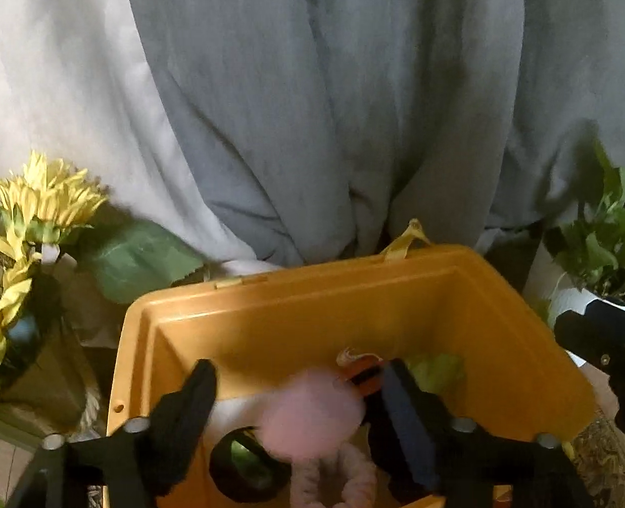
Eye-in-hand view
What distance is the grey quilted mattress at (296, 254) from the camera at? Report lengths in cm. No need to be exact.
I can't see the grey quilted mattress here.

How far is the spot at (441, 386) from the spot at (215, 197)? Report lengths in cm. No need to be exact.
30 centimeters

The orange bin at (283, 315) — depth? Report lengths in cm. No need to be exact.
23 centimeters

